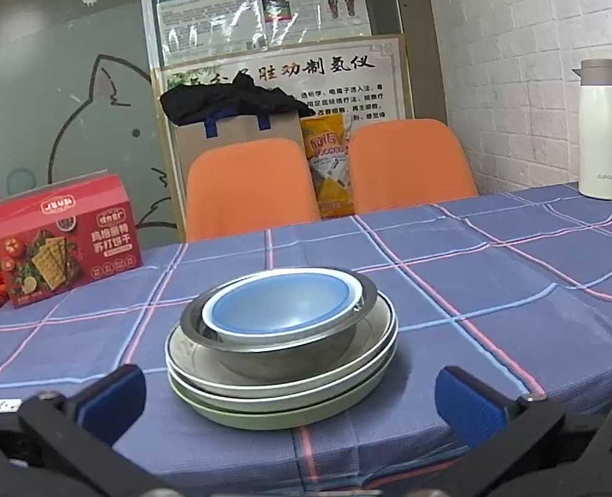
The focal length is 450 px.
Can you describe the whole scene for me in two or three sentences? A stack of bowls and plates sits on a table covered with a blue cloth crossed by pink and light blue lines, with two dark blue gripper pads in the foreground. A red food box is on the left and a pale bottle is on the right. Behind the table are two orange chairs, a cardboard box with dark fabric on top, a poster with Chinese writing and a white brick-patterned wall.
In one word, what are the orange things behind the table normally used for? Sitting
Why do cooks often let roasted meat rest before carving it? Resting helps the meat hold on to more of its juices when it is cut.
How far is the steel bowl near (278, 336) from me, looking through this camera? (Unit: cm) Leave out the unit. 26.7
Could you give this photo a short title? Stacked Dishes on a Checked Tablecloth
